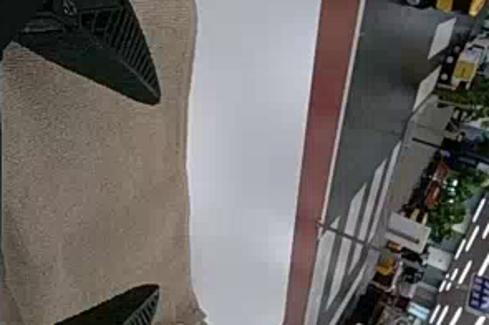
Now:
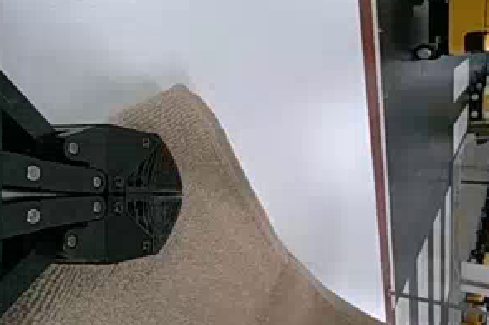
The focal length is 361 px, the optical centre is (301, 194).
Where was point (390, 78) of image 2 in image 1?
[372, 16]
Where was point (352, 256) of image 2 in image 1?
[273, 163]
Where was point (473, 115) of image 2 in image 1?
[442, 77]
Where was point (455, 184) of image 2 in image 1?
[405, 140]
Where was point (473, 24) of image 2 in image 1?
out of view
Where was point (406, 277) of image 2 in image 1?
[338, 214]
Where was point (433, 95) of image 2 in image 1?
[409, 46]
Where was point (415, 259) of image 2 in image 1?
[350, 199]
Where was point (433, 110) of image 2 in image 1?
[406, 61]
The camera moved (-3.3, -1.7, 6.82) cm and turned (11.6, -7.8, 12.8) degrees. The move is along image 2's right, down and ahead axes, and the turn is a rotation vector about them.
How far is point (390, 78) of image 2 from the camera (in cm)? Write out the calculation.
In image 1: (372, 16)
Lens distortion: small
Corrected for the turn = (372, 16) rotated by (-11.6, 7.8, -12.8) degrees = (385, 80)
Disparity in x = 385 - 390 = -5 px, too small to triangulate
Depth ~ 322.4 cm
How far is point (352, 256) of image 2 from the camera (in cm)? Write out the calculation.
In image 1: (273, 163)
Lens distortion: small
Corrected for the turn = (273, 163) rotated by (-11.6, 7.8, -12.8) degrees = (324, 237)
Disparity in x = 324 - 352 = -28 px
Pixels from centre = 324 - 301 = 23 px
Depth = (focal length * move right - pixels from centre * move ahead) / disparity = (361 * (-3.3) - 23 * 6.82) / (-28) = (-1191.3 - 156.86) / (-28) = -1348.16 / (-28) = 48.1 cm
